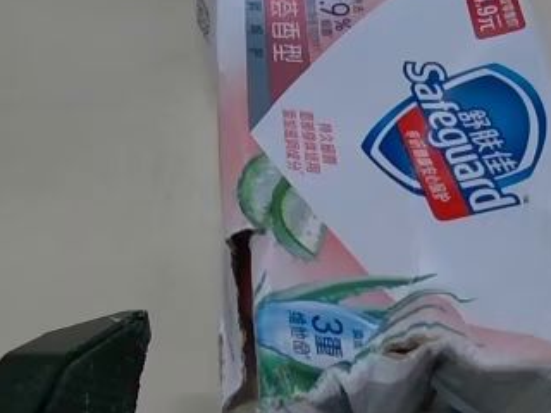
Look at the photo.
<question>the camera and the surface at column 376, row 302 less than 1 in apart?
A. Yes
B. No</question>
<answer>B. No</answer>
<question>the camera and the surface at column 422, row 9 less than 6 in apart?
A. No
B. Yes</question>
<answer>B. Yes</answer>
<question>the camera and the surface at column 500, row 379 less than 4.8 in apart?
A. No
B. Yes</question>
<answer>B. Yes</answer>
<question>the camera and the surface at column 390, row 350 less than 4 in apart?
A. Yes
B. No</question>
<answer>A. Yes</answer>
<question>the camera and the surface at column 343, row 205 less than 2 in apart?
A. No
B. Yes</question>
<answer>A. No</answer>
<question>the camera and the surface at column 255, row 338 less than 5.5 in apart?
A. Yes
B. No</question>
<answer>A. Yes</answer>
